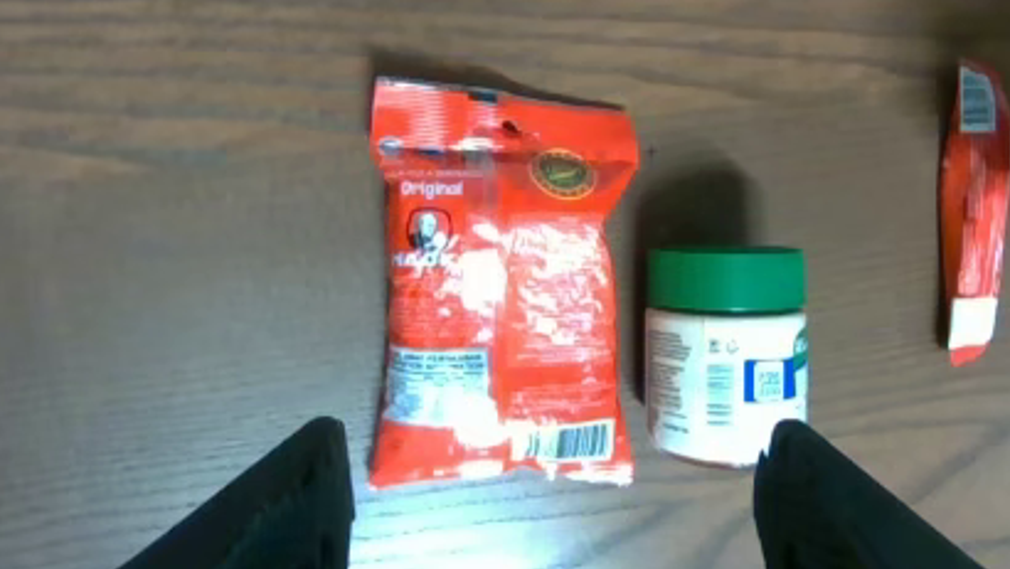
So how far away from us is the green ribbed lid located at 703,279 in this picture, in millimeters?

317 millimeters

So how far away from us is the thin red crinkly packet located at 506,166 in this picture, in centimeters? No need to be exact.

33 centimeters

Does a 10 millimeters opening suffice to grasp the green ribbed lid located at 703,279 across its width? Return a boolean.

false

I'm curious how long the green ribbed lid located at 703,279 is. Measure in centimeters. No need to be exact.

6 centimeters

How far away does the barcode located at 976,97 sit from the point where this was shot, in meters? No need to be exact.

0.40 meters

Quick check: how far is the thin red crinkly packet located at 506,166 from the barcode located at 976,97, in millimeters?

250 millimeters

